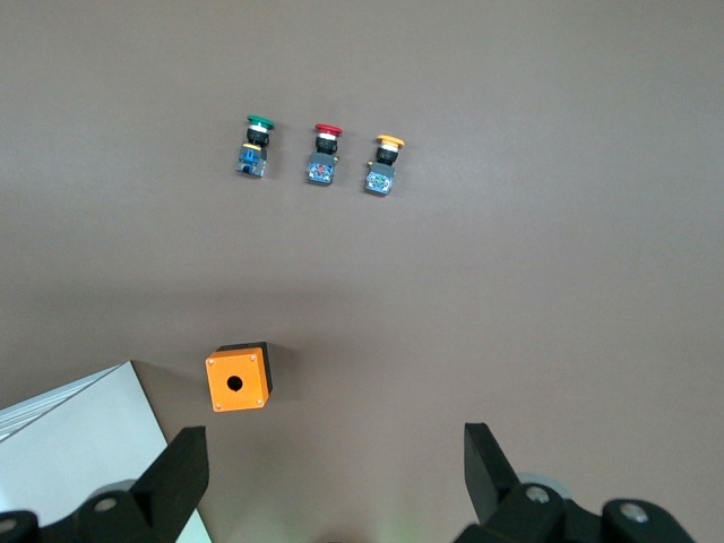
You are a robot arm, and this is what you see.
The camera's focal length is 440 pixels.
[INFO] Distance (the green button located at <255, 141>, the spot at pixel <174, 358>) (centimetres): 34.4
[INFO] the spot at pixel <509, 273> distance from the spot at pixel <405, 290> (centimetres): 15.6
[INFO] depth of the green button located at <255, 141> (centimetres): 59.9
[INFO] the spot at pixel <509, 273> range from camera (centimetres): 64.8
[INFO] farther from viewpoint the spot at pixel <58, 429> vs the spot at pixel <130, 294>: spot at pixel <130, 294>
